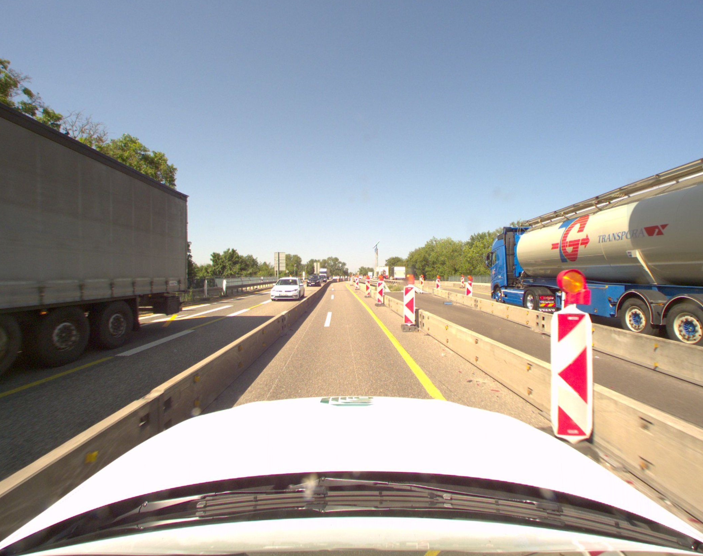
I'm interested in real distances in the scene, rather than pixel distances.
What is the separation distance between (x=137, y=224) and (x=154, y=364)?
144 inches

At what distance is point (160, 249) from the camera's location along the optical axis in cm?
844

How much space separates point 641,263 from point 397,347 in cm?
638

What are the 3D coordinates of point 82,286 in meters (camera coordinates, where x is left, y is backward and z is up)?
(4.99, -5.88, -0.15)

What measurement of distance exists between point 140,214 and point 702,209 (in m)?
11.7

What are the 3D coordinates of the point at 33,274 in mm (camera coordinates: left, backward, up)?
(4960, -4906, 50)

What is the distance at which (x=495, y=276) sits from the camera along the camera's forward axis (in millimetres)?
17573

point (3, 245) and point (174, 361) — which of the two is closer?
point (3, 245)

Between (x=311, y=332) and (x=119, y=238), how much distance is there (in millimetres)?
4914

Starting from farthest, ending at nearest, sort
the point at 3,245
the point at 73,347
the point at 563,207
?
1. the point at 563,207
2. the point at 73,347
3. the point at 3,245

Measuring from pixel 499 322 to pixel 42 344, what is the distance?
425 inches

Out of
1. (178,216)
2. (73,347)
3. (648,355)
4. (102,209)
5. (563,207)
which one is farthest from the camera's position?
(563,207)

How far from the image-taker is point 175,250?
921cm

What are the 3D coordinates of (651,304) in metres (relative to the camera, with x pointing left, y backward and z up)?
(-6.64, -7.45, -0.57)

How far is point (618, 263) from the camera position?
8.81m

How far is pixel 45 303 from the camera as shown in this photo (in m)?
5.14

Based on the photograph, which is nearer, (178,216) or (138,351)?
(138,351)

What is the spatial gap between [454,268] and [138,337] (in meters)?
69.2

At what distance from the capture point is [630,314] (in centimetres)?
822

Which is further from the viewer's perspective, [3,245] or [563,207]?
[563,207]

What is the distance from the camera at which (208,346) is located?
23.1 ft

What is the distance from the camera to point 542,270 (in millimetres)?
13026

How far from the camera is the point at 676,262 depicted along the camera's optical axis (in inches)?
279
